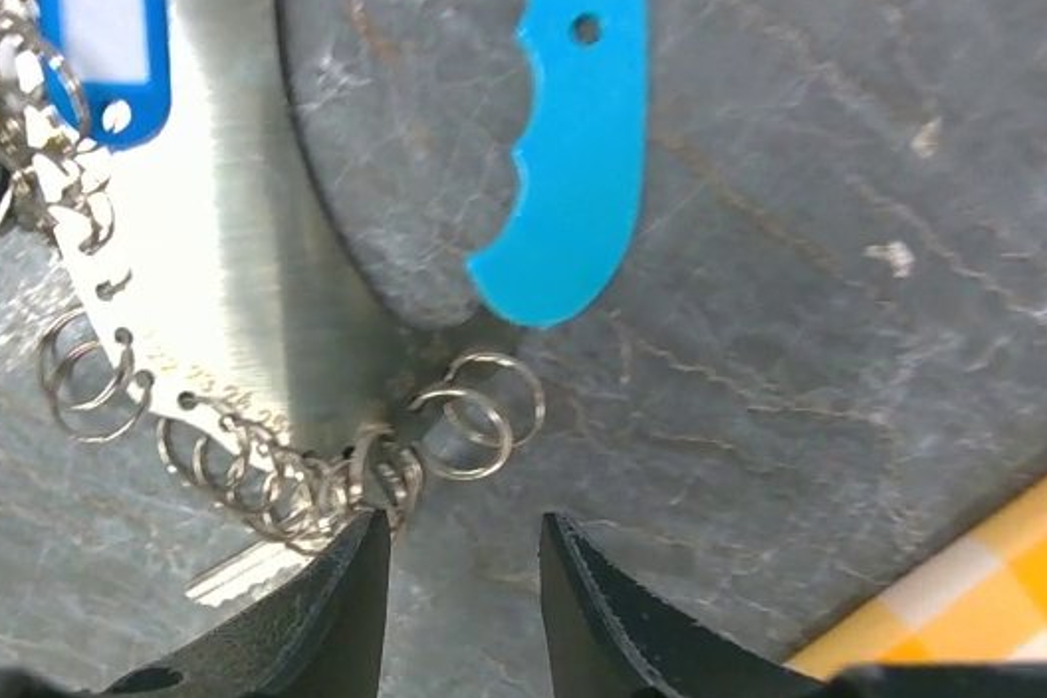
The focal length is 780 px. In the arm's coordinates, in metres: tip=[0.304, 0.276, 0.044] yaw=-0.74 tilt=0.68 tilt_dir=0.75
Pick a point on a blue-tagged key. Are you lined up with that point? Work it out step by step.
Blue-tagged key: at (102, 4)
Where the gripper would land, going straight down: (457, 490)
Error right in the picture ≈ -0.069 m
Error up in the picture ≈ 0.101 m
Picture right, in the arm's axes = (cos(yaw), sin(yaw)) = (cos(-0.74), sin(-0.74)) = (0.738, -0.674)
Picture up, in the arm's axes = (-sin(yaw), cos(yaw)) = (0.674, 0.738)
Move = error right × picture right + error up × picture up = -0.069 × (0.738, -0.674) + 0.101 × (0.674, 0.738) = (0.017, 0.121) m
Goal = tip + move = (0.304, 0.276) + (0.017, 0.121) = (0.321, 0.397) m
Length of the move = √(0.017² + 0.121²) = 0.122 m
Lined up (within 0.02 m)? 0.122 ≥ 0.02, so no
